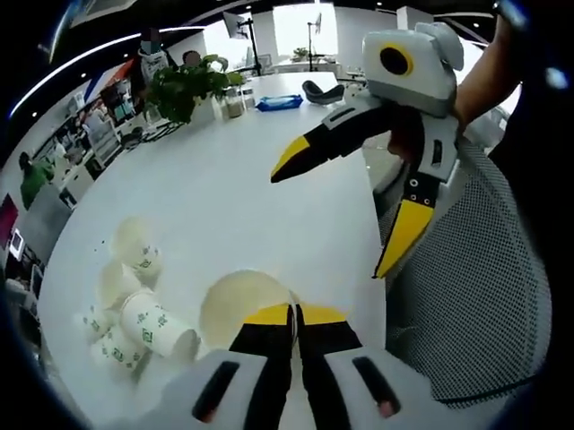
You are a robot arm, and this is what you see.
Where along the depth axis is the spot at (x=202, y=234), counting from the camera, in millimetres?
287 millimetres
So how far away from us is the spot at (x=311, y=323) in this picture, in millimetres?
82 millimetres
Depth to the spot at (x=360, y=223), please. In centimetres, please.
27.4 centimetres
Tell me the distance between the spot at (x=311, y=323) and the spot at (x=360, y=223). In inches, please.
8.6 inches
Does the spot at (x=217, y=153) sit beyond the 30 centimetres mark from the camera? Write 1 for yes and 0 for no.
1
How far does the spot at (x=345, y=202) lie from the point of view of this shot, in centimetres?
30.3 centimetres
